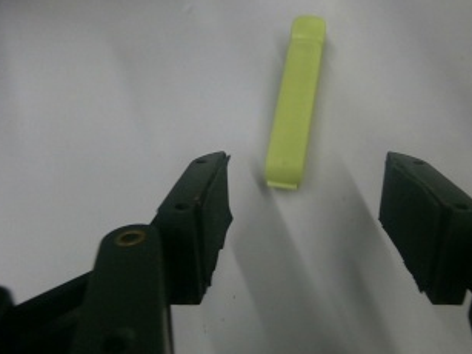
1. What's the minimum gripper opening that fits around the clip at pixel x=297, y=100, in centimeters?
About 1.4 cm.
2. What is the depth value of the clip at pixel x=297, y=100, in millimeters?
118 mm from the camera.
